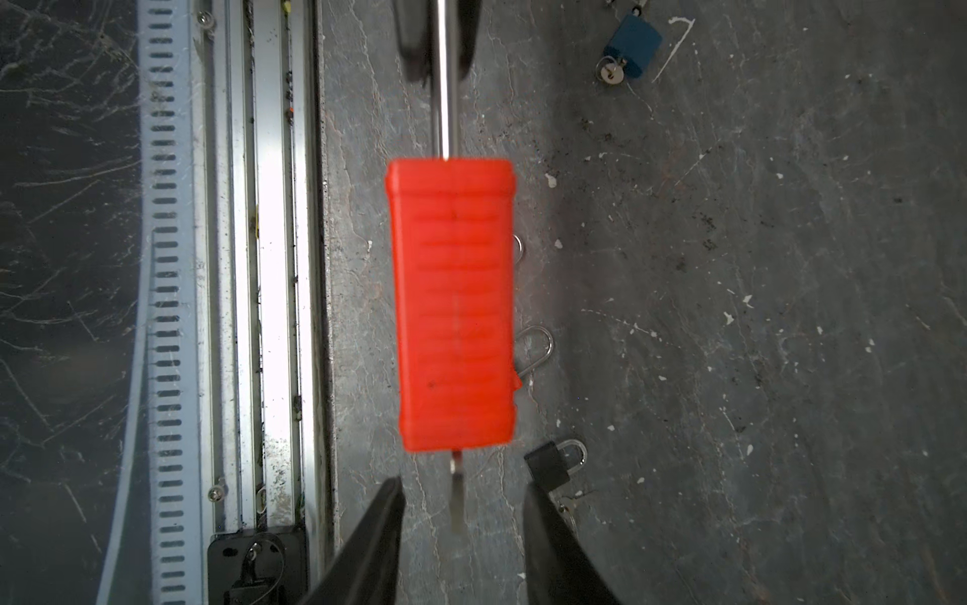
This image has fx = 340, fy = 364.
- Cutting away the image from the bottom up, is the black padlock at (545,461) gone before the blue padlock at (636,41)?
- yes
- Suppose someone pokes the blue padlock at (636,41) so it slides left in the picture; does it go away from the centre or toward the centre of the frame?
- toward the centre
